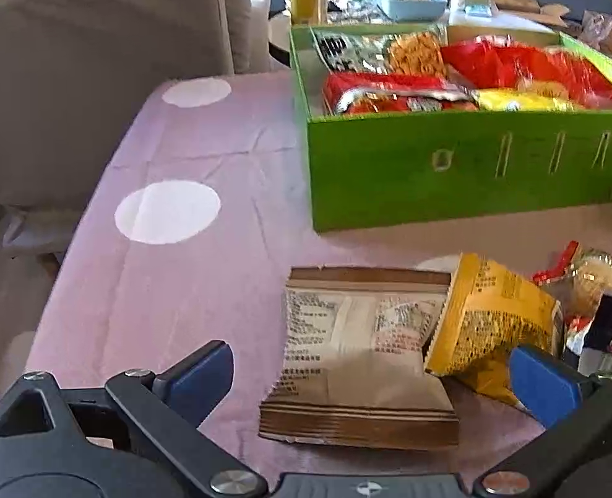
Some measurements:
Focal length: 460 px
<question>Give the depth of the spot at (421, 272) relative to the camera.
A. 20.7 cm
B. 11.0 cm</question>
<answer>A.</answer>
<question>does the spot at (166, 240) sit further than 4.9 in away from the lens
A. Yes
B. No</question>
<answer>A.</answer>
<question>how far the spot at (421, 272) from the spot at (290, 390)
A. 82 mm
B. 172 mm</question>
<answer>A.</answer>
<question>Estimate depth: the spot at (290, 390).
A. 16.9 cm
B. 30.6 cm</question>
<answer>A.</answer>
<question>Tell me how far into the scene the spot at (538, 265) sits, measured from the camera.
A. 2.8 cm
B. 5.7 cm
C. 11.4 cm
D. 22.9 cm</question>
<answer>D.</answer>
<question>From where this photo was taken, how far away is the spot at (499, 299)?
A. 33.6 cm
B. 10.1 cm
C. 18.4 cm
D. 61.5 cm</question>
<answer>C.</answer>
